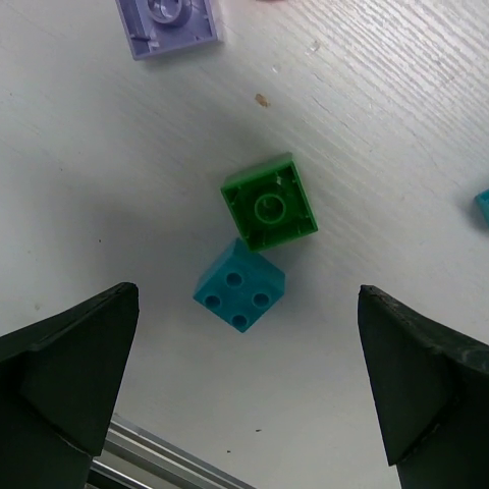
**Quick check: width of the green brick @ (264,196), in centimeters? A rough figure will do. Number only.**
3

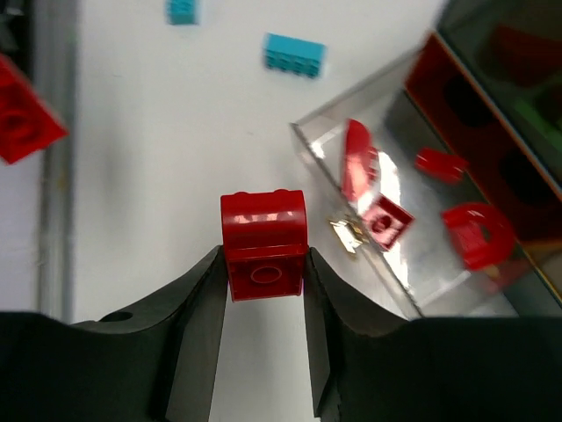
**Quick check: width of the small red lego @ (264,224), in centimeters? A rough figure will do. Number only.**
3

